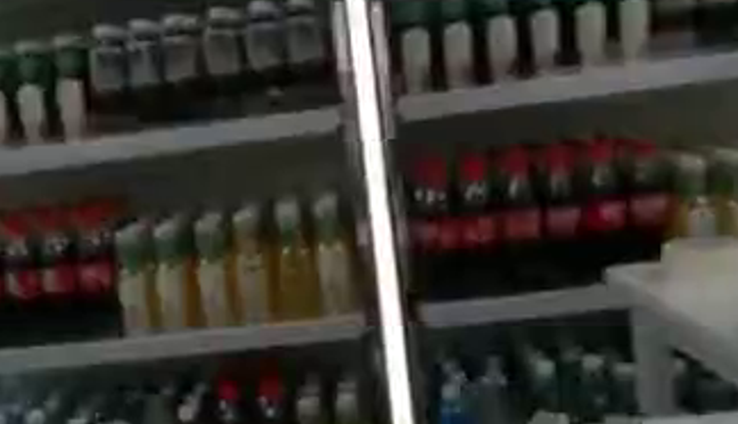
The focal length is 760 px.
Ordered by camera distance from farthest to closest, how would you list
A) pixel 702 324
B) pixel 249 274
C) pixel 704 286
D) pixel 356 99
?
pixel 249 274 > pixel 356 99 > pixel 704 286 > pixel 702 324

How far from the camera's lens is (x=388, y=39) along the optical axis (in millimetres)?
1219

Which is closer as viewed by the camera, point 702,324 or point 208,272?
point 702,324

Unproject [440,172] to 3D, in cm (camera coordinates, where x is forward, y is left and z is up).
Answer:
(133.3, -12.1, 6.8)

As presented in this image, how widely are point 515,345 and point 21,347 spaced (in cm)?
91.6

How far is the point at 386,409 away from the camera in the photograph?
3.945ft

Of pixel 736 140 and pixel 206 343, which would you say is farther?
pixel 736 140

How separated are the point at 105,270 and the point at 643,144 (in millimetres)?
971

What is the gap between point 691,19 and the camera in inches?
52.72

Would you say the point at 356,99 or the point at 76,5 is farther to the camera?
the point at 76,5

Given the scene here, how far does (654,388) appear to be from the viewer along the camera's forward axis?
3.662 ft

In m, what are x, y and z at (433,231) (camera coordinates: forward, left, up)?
(1.303, -0.107, -0.034)

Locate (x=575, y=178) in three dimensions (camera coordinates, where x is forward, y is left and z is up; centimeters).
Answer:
(132.1, -34.7, 5.5)

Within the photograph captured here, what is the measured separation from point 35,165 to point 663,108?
1.255 m

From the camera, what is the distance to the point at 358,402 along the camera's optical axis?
132.9 centimetres

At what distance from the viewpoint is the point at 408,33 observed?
4.319 feet

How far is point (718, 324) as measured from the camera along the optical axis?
0.812m

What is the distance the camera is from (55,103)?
1.338m

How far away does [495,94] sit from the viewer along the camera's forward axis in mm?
1307

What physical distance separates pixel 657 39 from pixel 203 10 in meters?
0.868

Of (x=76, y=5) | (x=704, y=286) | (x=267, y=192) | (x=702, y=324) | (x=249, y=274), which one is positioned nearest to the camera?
(x=702, y=324)

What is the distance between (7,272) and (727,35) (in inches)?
52.78

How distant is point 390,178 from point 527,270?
0.327m
